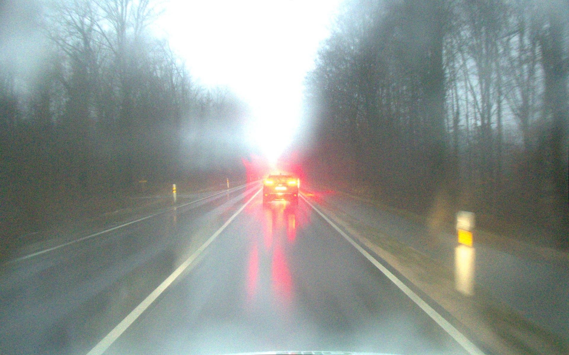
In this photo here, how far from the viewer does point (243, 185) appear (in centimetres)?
2243

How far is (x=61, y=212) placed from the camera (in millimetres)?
23205

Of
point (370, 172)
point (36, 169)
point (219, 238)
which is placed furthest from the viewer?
point (370, 172)

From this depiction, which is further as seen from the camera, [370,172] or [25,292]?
[370,172]

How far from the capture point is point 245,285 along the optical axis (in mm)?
6709

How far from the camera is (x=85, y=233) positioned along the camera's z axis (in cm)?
1320

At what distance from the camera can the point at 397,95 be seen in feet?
99.6

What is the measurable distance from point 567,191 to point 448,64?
9912mm

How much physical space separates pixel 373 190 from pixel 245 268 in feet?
109

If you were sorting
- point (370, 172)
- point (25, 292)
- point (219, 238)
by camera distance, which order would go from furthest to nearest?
point (370, 172)
point (219, 238)
point (25, 292)

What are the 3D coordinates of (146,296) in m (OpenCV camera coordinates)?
(-1.78, 1.46, 5.98)

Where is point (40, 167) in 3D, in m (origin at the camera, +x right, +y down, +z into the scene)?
(-11.29, -0.29, 21.70)

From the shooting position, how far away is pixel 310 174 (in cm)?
2249

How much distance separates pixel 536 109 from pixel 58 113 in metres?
24.4

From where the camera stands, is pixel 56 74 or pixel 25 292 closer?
pixel 25 292

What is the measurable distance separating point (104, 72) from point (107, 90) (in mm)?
2157

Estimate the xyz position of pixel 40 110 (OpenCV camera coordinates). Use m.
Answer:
(-13.89, -3.41, 26.71)

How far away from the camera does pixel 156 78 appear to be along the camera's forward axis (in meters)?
36.9

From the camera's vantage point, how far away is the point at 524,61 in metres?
14.8

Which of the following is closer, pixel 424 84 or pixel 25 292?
pixel 25 292

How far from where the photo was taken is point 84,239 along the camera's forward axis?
1195cm

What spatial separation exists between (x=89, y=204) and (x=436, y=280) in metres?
22.8

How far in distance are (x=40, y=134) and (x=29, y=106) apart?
5.79 m
